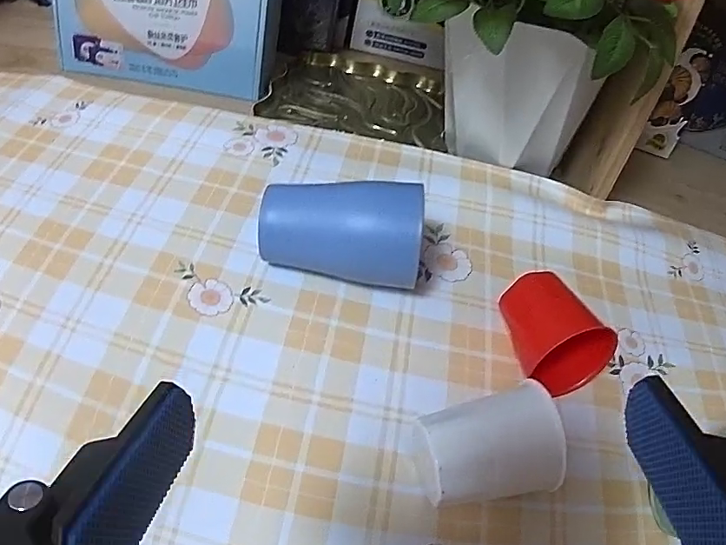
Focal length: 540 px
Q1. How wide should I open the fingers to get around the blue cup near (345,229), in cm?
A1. 6.2

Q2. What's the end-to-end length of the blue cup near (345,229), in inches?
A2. 4.1

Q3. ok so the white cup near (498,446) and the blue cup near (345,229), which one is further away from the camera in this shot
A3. blue cup

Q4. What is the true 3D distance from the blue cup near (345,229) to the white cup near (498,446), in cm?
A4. 16.0

